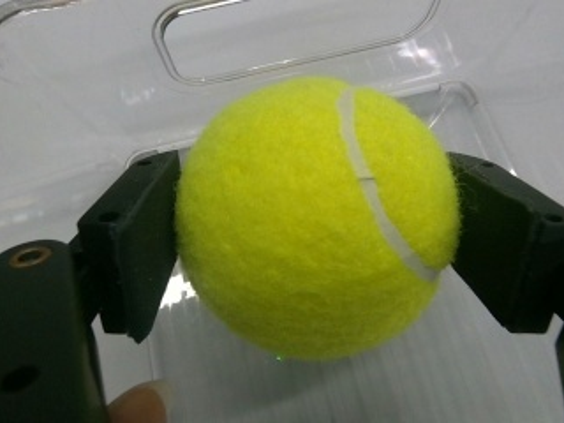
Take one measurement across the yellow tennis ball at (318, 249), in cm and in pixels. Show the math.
Actual size ≈ 5.5 cm
Endpoints: (318, 78), (318, 358)
Apparent size = 358 - 78 = 280 px
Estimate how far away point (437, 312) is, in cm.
13.5
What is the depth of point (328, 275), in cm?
6.3
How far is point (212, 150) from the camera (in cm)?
7.1
